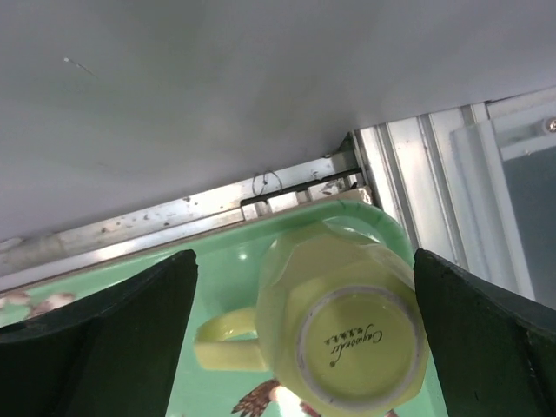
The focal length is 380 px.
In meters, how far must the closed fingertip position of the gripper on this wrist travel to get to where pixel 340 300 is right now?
0.02

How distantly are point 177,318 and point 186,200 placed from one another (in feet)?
0.58

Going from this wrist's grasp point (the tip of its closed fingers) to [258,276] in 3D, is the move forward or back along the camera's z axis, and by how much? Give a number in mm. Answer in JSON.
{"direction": "forward", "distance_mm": 97}

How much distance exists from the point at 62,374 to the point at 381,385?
0.11 metres

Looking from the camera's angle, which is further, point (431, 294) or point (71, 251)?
point (71, 251)

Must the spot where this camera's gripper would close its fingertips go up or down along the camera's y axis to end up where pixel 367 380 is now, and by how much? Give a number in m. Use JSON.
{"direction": "down", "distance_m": 0.035}

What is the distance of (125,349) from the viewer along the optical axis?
3.65 inches

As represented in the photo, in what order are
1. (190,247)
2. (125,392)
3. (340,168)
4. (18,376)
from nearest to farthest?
(18,376) → (125,392) → (190,247) → (340,168)

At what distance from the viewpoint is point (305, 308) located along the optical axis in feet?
0.44

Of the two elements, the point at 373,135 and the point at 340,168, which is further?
the point at 340,168

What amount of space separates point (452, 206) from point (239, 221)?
147mm

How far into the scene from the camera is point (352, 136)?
25.3 centimetres

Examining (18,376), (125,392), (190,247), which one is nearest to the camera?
(18,376)

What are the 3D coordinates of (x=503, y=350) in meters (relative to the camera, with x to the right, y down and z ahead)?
(0.049, 0.031, 0.077)

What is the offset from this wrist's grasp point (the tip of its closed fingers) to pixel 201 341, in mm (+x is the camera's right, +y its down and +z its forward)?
(-48, 40, 46)

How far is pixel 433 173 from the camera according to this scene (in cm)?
24.3

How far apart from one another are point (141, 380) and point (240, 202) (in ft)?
0.65

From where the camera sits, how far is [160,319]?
11.3 cm

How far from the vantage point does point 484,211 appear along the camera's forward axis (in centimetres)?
24.4

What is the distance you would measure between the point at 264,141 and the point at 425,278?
11.3cm

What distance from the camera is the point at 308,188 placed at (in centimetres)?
26.6

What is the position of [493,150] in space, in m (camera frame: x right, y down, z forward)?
(0.146, -0.039, 0.243)

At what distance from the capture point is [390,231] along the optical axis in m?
0.23

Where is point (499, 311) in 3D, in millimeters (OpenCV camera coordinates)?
(50, 23, 81)

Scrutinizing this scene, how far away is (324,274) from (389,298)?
25 millimetres

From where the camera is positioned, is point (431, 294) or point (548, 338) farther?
point (431, 294)

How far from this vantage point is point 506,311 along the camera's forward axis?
3.19 inches
